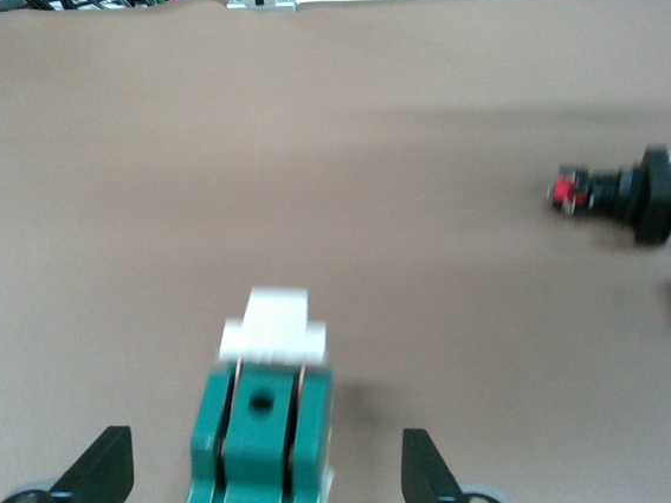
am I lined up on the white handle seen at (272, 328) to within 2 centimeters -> no
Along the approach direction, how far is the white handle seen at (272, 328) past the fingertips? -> 0.3 inches
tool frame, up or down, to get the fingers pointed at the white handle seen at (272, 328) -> up
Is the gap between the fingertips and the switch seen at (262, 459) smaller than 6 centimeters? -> yes
